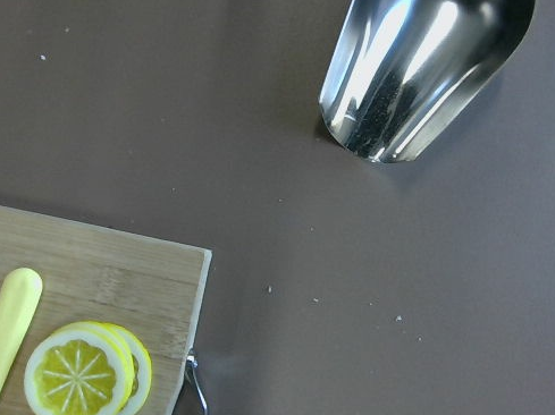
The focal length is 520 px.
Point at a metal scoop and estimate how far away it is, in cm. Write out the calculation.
Pixel: (440, 9)
Endpoints: (351, 3), (501, 63)
Size in the image = √((501 − 351)² + (63 − 3)²) = 162 px
Physical size ≈ 9.2 cm
Distance from the camera = focal length × physical size / size in the image = 520 × 9.2 / 162 = 29.5 cm
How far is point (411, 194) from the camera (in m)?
0.322
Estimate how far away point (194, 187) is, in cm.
32.6
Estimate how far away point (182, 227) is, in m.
0.324
